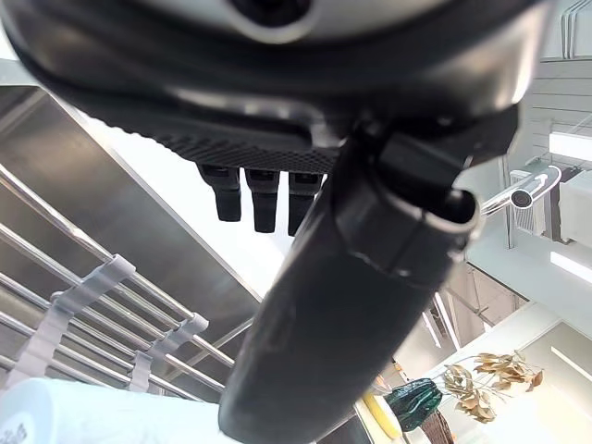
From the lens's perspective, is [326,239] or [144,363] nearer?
[326,239]

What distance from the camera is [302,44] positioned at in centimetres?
4.3

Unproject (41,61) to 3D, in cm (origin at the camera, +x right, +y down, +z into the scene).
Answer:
(-4.4, -2.9, 4.6)

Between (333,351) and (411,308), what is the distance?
0.021 m

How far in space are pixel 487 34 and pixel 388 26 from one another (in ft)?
0.045

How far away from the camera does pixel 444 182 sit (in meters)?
0.057

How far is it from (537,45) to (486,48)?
0.013 metres

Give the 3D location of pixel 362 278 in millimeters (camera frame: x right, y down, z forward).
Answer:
(11, 10, 60)

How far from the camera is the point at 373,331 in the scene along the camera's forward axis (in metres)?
0.065

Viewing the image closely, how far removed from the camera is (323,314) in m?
0.064

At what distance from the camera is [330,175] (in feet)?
0.206

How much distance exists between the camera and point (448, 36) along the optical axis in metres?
0.040

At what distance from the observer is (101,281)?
0.220 meters

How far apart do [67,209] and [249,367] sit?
1.119 ft

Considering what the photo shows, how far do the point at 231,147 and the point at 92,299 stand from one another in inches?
8.90

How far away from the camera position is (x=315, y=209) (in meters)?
0.066

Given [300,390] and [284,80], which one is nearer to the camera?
[284,80]

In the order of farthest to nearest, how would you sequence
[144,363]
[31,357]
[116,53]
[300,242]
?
[144,363]
[31,357]
[300,242]
[116,53]

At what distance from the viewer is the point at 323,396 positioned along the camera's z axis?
77mm

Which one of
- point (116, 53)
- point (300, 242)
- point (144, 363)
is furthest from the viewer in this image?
point (144, 363)

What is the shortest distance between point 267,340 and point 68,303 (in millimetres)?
228

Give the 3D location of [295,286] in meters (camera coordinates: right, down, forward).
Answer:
(-0.003, 0.012, 0.065)

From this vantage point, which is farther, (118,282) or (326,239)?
(118,282)
